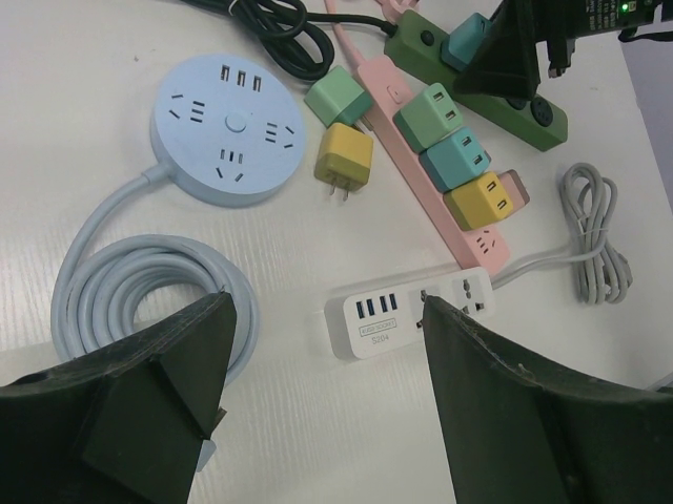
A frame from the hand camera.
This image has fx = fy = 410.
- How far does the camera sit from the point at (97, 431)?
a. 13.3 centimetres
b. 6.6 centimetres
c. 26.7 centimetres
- b.
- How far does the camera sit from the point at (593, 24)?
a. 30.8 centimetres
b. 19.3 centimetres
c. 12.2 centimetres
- a.
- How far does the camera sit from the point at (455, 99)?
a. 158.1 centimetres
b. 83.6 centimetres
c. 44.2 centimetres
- c.
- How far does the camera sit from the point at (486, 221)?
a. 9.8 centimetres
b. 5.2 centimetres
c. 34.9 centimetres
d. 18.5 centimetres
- c.
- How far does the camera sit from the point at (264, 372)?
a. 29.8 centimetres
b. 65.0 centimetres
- a.
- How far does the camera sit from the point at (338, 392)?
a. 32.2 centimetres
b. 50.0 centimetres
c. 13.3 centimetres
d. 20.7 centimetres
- a.
